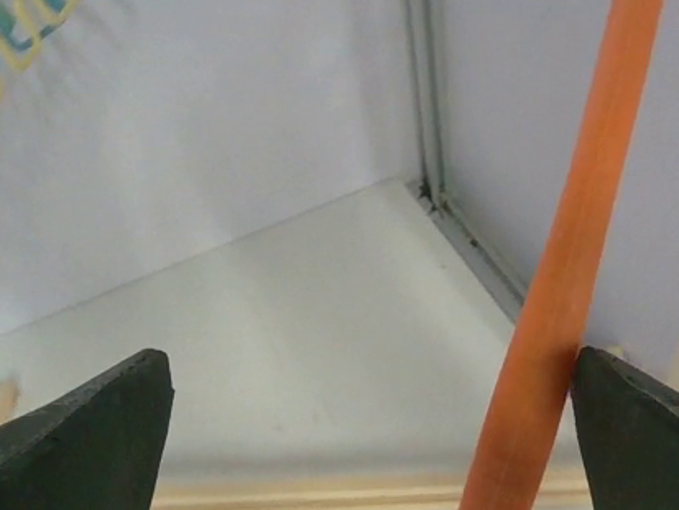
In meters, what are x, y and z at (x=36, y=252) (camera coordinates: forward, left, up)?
(0.748, 0.311, 0.002)

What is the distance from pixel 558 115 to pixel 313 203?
1.153 ft

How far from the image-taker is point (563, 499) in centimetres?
55.3

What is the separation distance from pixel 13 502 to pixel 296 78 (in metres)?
0.688

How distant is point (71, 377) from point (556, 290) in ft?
2.242

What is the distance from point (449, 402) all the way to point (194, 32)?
41.3 centimetres

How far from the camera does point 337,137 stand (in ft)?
2.652

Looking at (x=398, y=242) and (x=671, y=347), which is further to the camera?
(x=398, y=242)

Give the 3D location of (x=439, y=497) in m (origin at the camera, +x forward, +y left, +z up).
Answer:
(0.557, -0.080, -0.194)

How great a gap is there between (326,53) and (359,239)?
0.205m

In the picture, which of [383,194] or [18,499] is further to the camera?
[383,194]

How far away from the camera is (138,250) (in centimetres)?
79.8

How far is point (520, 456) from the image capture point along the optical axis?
138 millimetres

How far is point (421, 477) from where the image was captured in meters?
0.556

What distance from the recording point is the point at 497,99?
67.2cm

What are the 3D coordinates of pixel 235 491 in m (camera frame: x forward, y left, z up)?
(0.592, 0.086, -0.198)

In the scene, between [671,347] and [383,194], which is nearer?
[671,347]

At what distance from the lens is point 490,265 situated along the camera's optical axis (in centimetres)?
78.7

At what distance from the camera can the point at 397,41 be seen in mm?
759

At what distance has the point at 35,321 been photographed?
31.46 inches

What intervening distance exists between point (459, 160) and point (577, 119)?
0.894 feet

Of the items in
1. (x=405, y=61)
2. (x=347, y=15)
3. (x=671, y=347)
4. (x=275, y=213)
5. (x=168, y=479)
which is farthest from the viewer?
(x=275, y=213)

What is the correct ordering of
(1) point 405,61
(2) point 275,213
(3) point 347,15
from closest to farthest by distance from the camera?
(3) point 347,15 → (1) point 405,61 → (2) point 275,213
